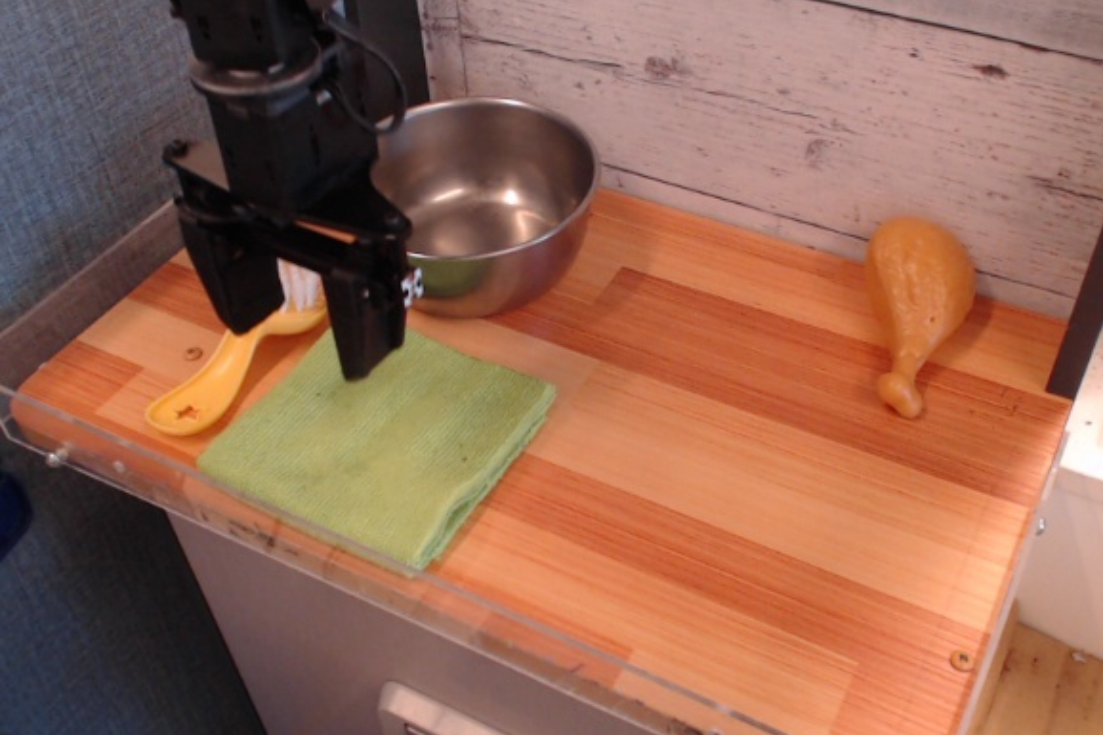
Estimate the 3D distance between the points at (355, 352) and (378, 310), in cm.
1.9
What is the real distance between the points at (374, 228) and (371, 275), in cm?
1.9
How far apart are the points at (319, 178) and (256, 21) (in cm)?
5.9
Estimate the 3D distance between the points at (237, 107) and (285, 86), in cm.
2.1
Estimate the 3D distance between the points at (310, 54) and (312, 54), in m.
0.001
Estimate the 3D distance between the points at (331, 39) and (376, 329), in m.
0.10
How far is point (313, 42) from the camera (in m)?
0.37
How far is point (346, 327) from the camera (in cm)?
39.4
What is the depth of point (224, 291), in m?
0.42
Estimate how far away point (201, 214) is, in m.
0.40
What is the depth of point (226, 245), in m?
0.41
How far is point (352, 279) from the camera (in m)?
0.38
